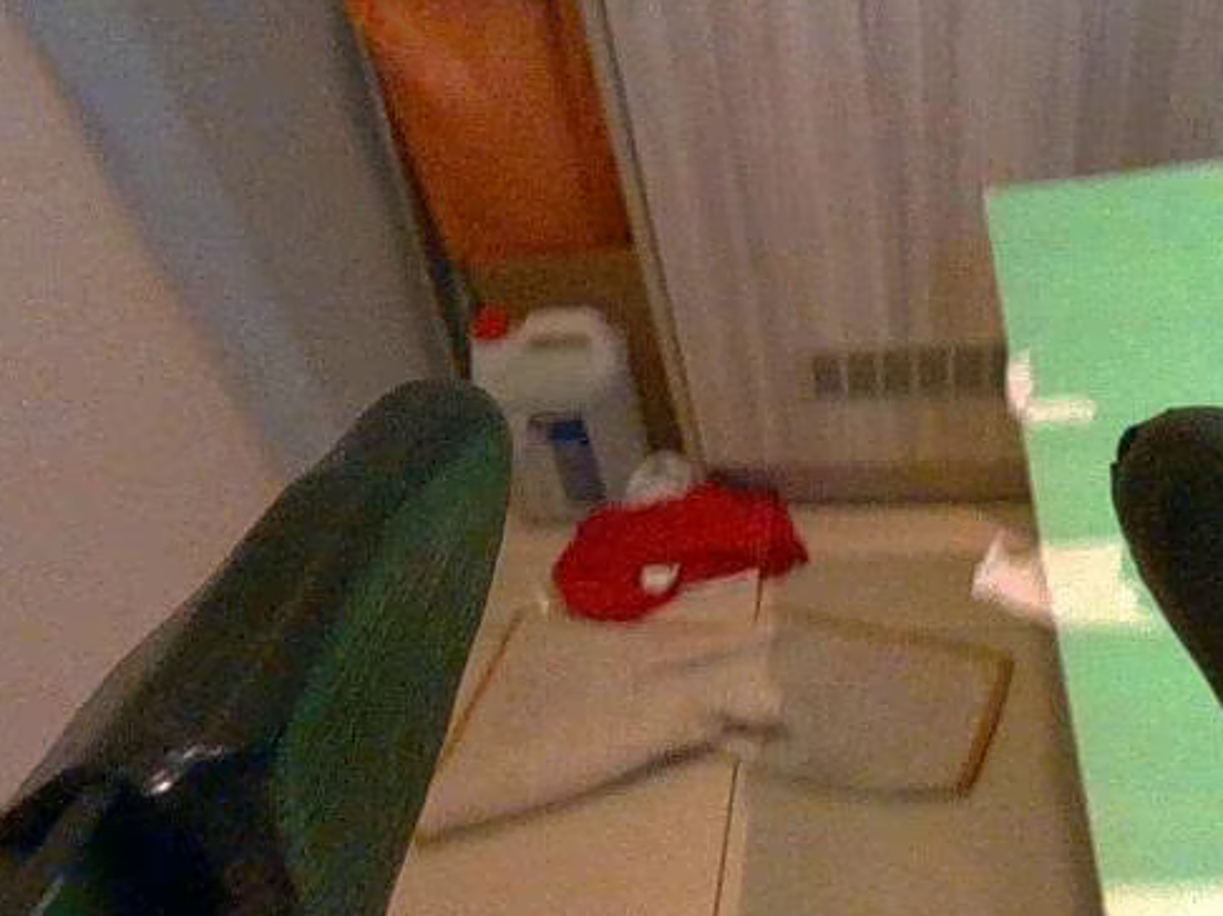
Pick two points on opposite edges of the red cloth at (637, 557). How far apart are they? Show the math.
Physical span: about 25.3 cm
Opposite edges: (558, 582), (786, 511)
Span in the image = sqrt((786 - 558)^2 + (582 - 511)^2) = 239 px
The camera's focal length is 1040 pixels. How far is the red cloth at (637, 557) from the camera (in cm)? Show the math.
Distance = focal length * physical span / span in the image = 1040 * 25.3 / 239 = 110.1 cm
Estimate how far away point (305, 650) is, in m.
0.062
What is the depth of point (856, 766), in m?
0.908
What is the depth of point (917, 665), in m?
0.980
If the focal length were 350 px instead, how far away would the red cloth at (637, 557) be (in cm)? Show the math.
Distance = focal length * physical span / span in the image = 350 * 25.3 / 239 = 37.1 cm
